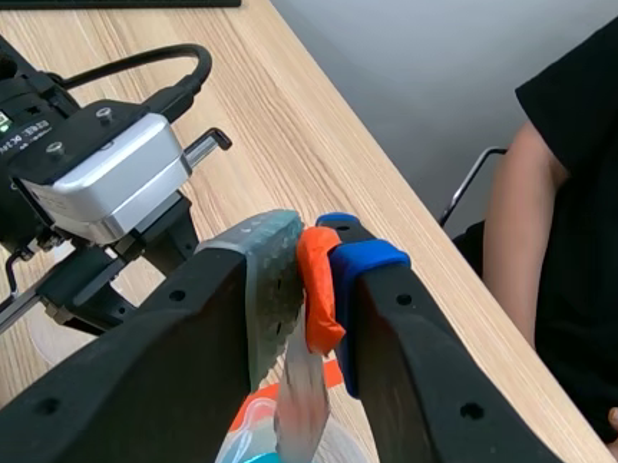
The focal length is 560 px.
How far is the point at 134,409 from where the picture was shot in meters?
0.074

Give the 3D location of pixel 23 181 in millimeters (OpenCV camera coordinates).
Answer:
(-93, -16, 191)

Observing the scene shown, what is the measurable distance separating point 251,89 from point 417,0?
12.91 inches

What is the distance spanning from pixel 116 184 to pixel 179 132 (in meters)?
0.399

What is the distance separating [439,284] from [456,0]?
474 mm

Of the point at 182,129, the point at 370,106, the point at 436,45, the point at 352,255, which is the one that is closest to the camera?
the point at 352,255

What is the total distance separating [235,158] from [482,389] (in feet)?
1.681

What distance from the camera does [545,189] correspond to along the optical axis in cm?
67.1

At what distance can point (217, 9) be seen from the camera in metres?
0.718

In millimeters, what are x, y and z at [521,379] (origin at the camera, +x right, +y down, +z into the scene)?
(185, 129, 477)

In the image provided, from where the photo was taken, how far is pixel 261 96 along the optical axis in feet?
2.078

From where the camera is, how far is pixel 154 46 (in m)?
0.642

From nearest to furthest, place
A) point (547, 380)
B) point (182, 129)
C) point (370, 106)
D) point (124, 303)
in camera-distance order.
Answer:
point (124, 303), point (547, 380), point (182, 129), point (370, 106)

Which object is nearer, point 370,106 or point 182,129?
point 182,129

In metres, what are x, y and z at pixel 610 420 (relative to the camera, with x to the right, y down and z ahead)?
(0.340, 0.215, 0.606)

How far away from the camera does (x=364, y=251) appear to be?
0.106m

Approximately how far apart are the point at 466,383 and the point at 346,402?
0.378 metres

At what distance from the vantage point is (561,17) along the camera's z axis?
76.5cm

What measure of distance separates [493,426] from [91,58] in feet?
2.075

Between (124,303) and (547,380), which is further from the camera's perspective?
(547,380)

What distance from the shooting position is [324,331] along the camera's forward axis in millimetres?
106

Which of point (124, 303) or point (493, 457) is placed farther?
point (124, 303)

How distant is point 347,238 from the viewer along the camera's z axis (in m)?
0.113
